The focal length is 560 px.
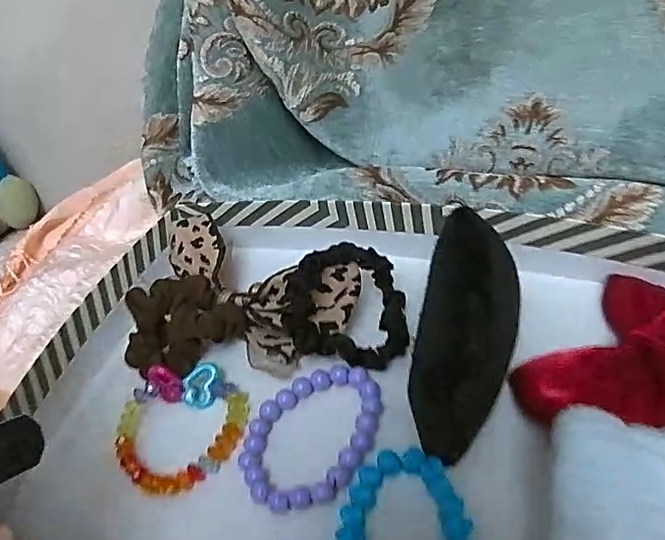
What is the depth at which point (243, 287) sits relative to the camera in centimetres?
32.9

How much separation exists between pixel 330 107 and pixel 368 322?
17.4 cm

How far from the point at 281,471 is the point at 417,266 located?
5.35 inches

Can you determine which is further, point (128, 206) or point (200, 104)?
point (128, 206)

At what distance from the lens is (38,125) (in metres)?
0.62

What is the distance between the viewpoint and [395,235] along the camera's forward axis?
305mm

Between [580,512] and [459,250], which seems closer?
[580,512]

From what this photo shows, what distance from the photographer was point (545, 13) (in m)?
0.29

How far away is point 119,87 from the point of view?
0.54 m

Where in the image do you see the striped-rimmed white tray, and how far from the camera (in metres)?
(84,319), 0.305 metres

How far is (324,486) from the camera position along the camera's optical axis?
0.669 ft

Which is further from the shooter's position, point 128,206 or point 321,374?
point 128,206

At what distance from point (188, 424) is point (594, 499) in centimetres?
18.8

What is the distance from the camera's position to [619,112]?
0.917 feet

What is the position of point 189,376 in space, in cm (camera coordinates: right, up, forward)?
(-7.1, -5.0, 26.8)

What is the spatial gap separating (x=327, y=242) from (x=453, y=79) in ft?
0.44

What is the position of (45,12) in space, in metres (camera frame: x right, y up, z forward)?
(-0.316, 0.312, 0.520)

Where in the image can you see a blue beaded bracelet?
(405, 538)

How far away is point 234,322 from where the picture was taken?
0.914 feet
